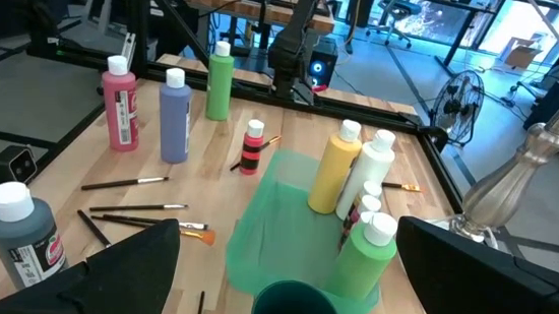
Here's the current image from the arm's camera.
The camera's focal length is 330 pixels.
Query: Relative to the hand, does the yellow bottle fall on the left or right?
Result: right
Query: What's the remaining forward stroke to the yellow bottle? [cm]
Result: 36.5
